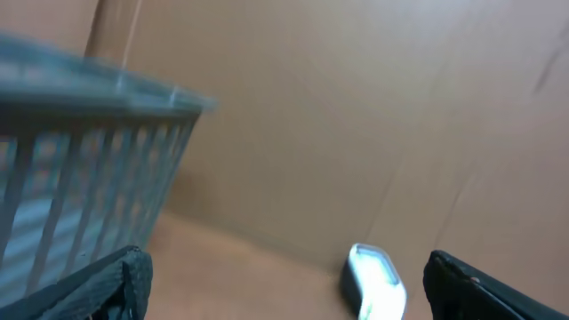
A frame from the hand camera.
The basket seen at (98, 124) is positioned to the gripper's left.
Moving straight along its axis, the tool tip reaches the level of the basket seen at (98, 124) after 128 millimeters.
